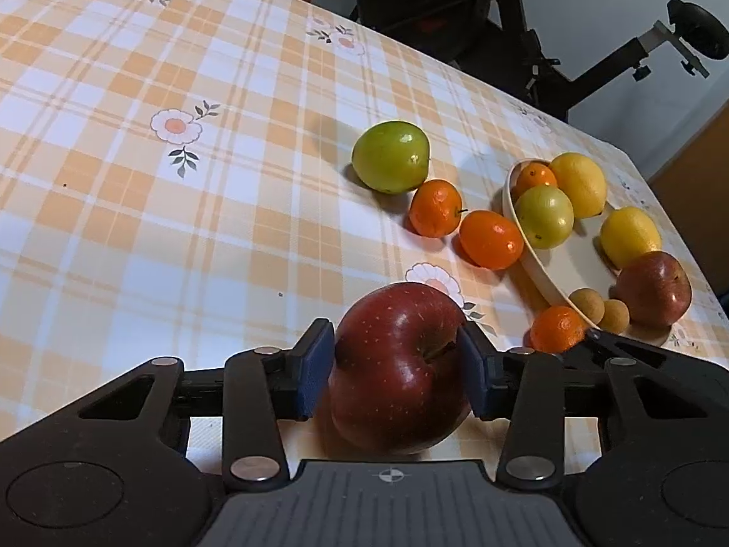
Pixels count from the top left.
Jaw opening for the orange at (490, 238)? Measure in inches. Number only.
1.7
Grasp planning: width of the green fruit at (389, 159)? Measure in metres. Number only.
0.046
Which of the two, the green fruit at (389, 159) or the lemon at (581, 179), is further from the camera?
lemon
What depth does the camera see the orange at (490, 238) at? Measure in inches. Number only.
11.2
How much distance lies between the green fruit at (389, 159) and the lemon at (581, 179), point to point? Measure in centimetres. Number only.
18.6
